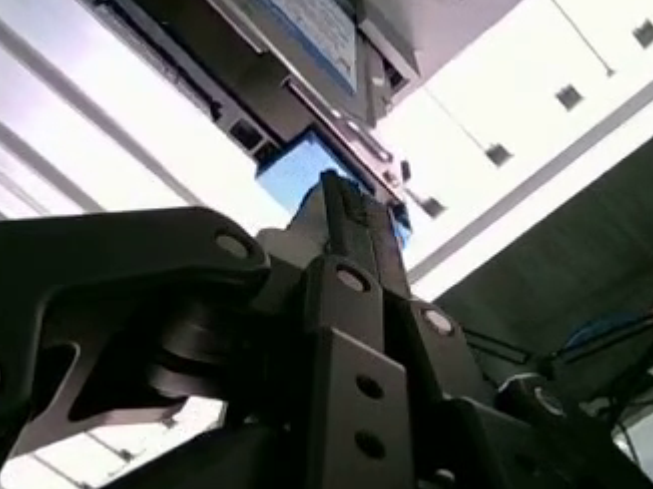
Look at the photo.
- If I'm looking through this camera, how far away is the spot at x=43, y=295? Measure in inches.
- 3 in.
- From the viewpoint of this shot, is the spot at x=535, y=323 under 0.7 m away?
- No.
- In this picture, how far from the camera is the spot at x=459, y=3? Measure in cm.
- 32 cm.
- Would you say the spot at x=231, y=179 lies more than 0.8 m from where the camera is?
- No.
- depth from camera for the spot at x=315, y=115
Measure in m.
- 0.20 m.
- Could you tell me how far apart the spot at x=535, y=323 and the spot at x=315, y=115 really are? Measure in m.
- 1.28 m.
